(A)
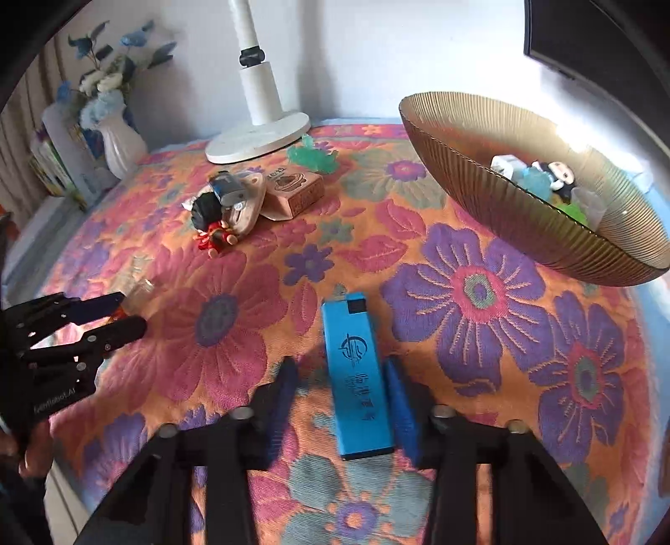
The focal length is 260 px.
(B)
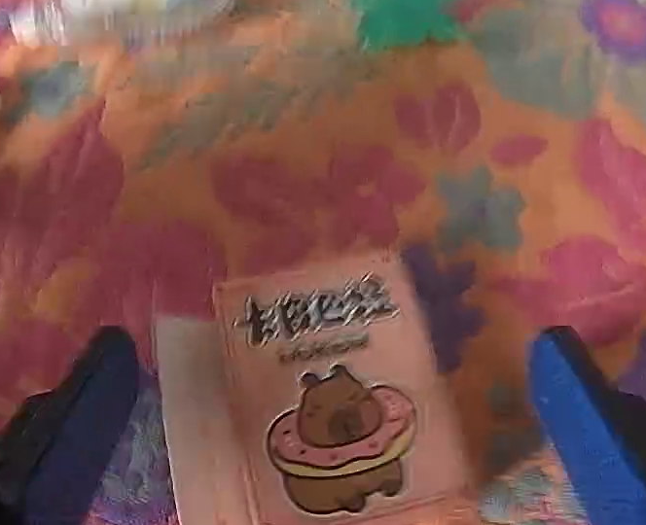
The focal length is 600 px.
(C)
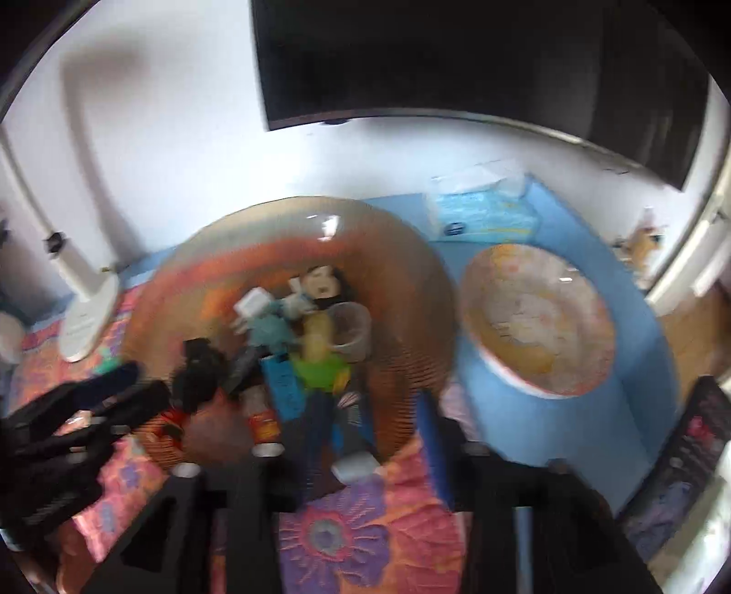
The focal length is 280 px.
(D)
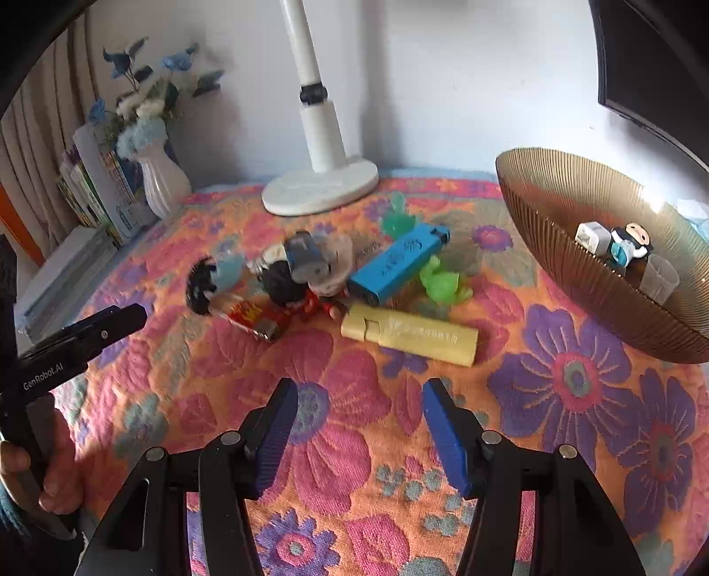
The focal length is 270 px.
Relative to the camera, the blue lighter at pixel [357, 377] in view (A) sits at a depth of 10 centimeters.
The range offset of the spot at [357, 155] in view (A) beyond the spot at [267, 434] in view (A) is 18 centimeters.
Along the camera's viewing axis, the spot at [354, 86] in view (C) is 17 centimeters out.
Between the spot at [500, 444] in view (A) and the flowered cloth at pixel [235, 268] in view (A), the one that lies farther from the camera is the flowered cloth at pixel [235, 268] in view (A).
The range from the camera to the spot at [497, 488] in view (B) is 12 centimeters.
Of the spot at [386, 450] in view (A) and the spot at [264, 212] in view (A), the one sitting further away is the spot at [264, 212] in view (A).
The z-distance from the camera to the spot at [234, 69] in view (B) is 17 centimeters.
